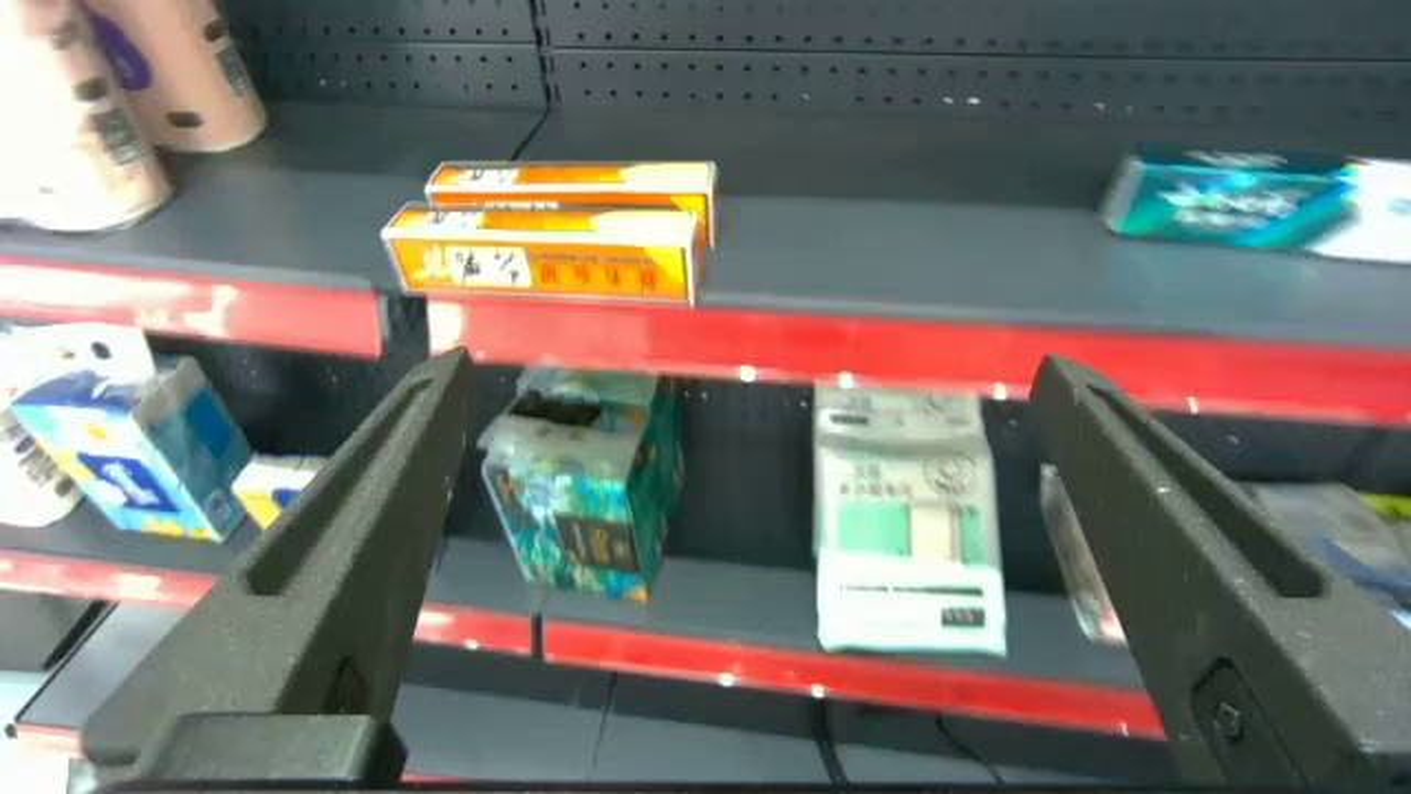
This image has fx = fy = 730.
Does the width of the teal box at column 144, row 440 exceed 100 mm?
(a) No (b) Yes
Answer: (b)
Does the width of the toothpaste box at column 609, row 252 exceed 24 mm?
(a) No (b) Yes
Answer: (b)
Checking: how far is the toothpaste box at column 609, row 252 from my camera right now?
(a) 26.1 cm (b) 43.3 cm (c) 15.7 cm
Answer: (b)
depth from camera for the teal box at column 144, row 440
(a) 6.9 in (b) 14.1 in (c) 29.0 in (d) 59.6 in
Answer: (c)
